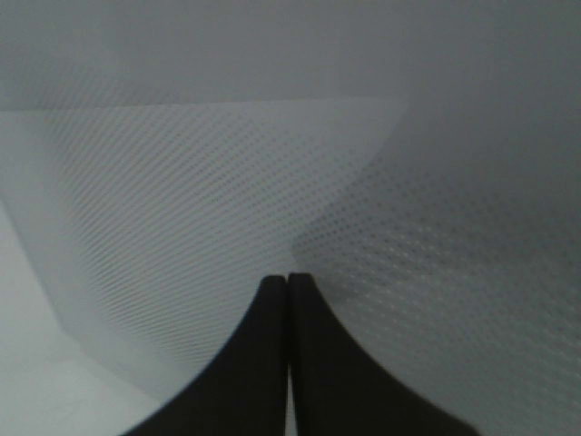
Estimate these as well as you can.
The spot at pixel <332, 389> appears at a camera distance of 2.7 in.
The distance between the lens and the spot at pixel <279, 370> is 3.1 in.
From where the picture was taken, the spot at pixel <33, 340> is about 12.2 in away.
From where the picture was taken, the spot at pixel <315, 321> is about 3.6 in away.
distance from the spot at pixel <279, 370> to the spot at pixel <223, 407> is roughly 0.7 in
From the lens, the spot at pixel <223, 407> is about 2.5 in away.
The straight-line distance between the spot at pixel <260, 343> and the spot at pixel <33, 340> is 11.5 in.
